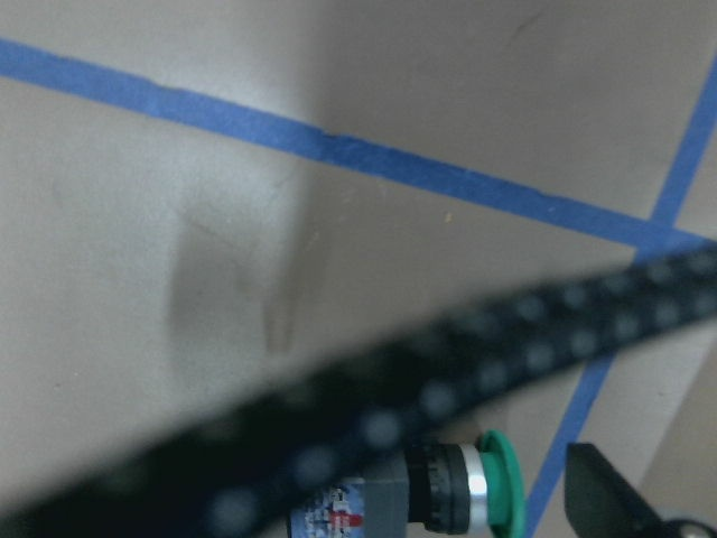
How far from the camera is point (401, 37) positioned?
0.15 m

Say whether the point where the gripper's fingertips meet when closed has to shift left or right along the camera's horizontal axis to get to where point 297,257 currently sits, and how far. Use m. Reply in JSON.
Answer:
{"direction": "left", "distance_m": 0.034}

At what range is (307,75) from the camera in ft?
0.51

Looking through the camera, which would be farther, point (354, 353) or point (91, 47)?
point (354, 353)

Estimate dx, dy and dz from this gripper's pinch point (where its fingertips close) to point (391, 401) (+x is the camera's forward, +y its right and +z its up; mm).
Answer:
(25, -2, 11)

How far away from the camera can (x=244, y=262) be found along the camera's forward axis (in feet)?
0.56

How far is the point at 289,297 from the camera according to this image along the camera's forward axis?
0.576ft

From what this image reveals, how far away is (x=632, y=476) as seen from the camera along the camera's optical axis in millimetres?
218

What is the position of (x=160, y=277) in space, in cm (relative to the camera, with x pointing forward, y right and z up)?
(16.8, -6.5, -0.2)

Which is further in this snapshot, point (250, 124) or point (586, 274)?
point (586, 274)

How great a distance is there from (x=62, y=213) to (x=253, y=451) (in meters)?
0.10

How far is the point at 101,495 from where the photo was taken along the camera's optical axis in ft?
0.54

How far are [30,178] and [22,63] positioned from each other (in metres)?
0.03

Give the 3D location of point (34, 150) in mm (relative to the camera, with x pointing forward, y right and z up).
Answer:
(153, -96, 35)

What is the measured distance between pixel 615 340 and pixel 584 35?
109 millimetres

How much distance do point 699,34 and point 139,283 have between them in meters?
0.20

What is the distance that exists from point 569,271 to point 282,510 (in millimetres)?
125

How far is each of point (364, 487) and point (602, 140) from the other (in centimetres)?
13.5

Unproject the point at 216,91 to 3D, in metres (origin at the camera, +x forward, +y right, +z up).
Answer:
(0.154, -0.043, 0.053)

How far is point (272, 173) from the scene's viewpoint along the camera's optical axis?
0.16 meters

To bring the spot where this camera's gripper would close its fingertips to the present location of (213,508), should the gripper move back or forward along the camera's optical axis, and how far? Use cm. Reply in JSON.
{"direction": "back", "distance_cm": 4.4}

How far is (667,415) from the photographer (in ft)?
0.69

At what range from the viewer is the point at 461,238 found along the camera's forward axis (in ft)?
0.58

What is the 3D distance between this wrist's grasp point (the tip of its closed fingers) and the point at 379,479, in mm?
10
